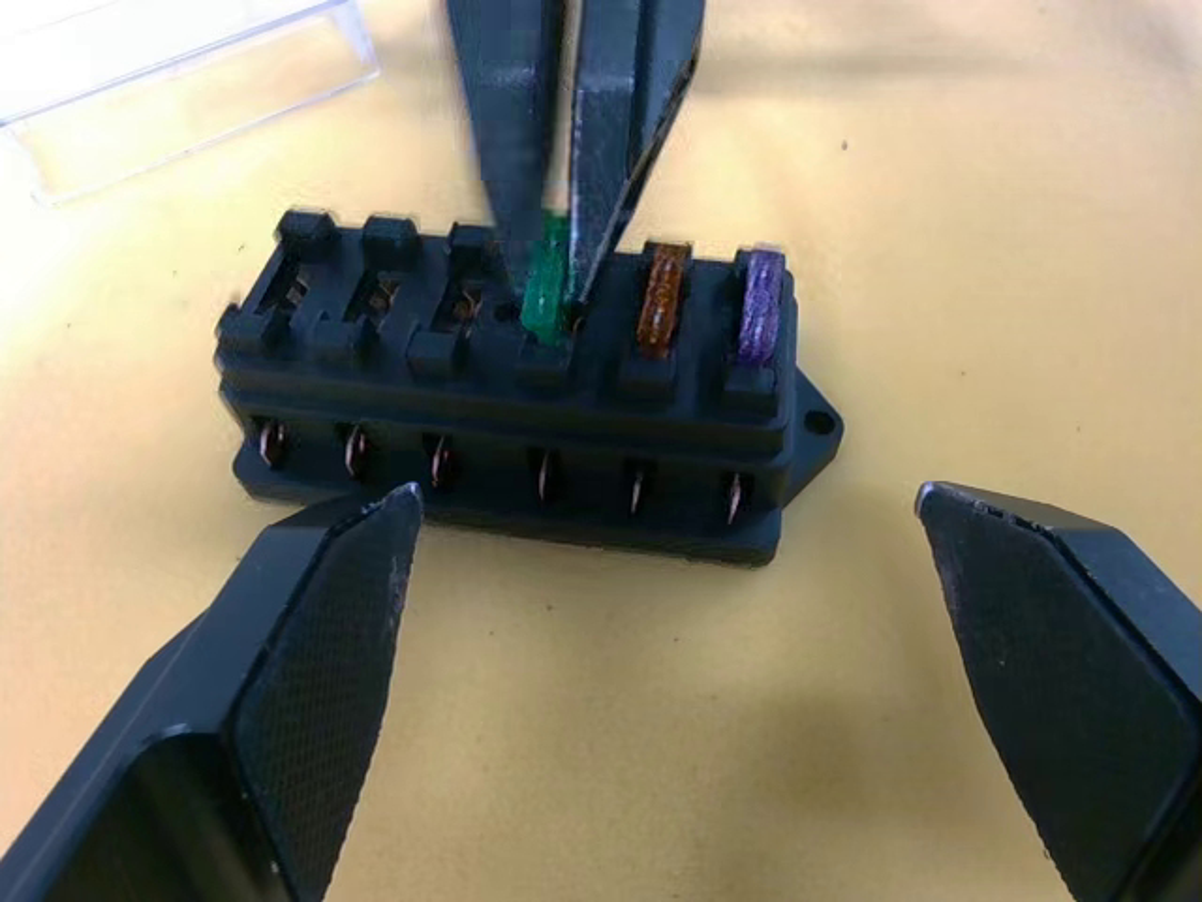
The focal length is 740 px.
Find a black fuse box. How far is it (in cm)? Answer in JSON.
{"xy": [382, 365], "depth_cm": 11.3}
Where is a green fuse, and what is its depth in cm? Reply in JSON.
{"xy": [545, 286], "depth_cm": 10.3}
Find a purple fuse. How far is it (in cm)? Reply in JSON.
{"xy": [765, 264], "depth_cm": 10.8}
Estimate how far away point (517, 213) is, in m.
0.101
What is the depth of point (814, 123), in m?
0.181
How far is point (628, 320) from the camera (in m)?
0.111
